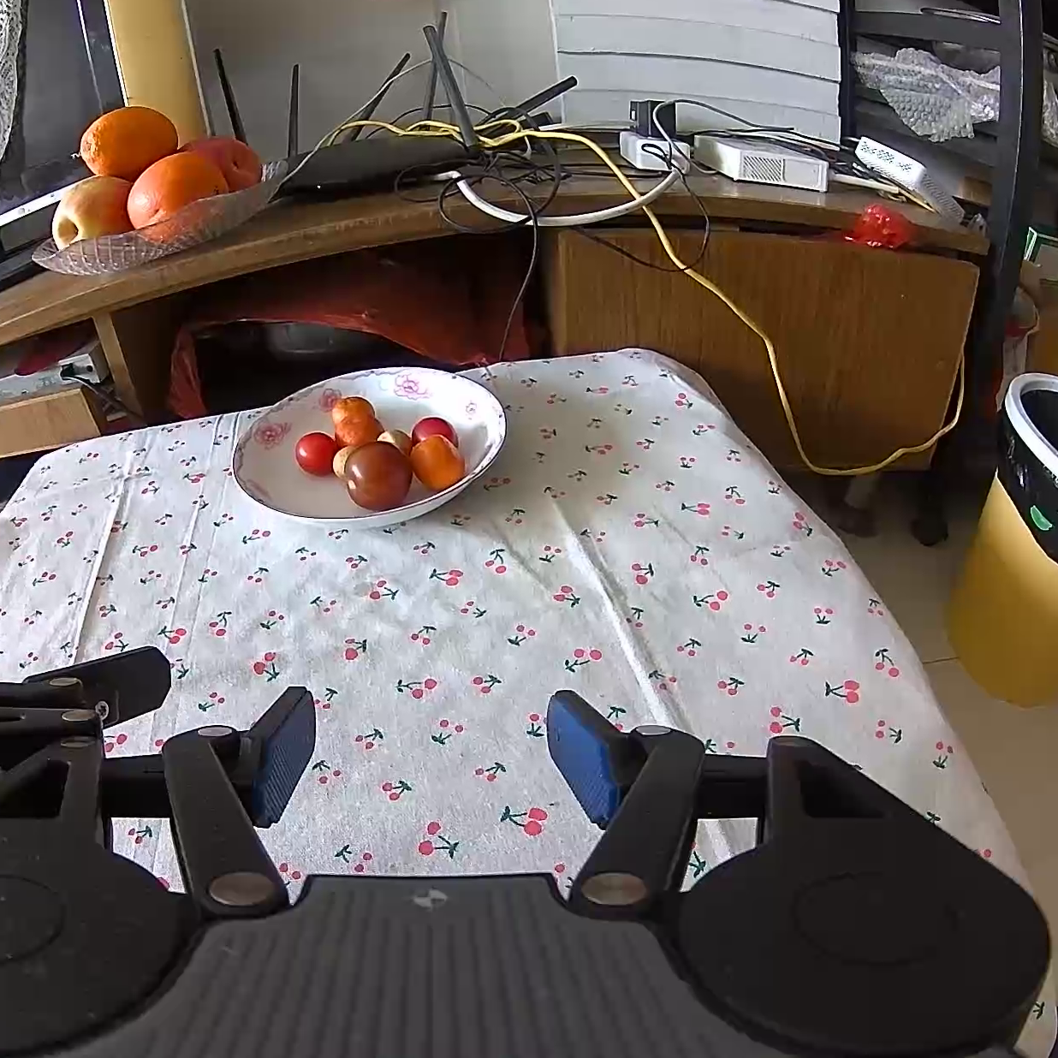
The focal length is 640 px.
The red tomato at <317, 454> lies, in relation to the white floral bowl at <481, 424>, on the left side of it in the image.
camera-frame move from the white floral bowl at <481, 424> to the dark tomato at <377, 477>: 6.4 centimetres to the left, 4.2 centimetres down and 5.3 centimetres back
